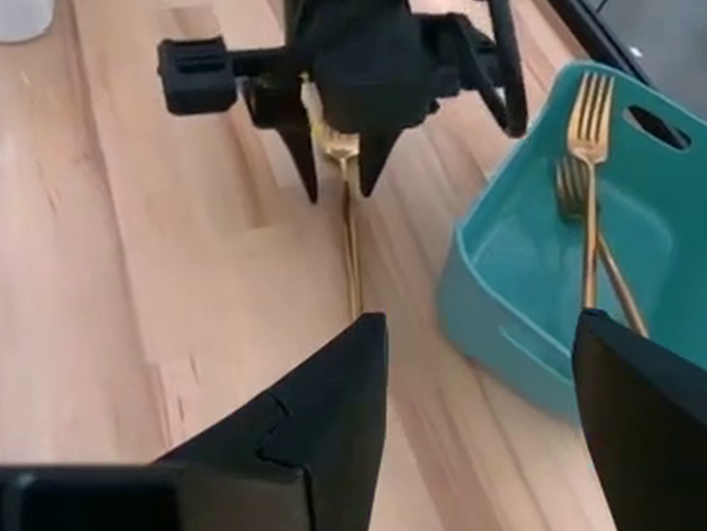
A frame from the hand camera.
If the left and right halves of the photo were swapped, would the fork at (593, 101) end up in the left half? yes
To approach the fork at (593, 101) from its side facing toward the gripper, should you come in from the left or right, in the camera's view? left
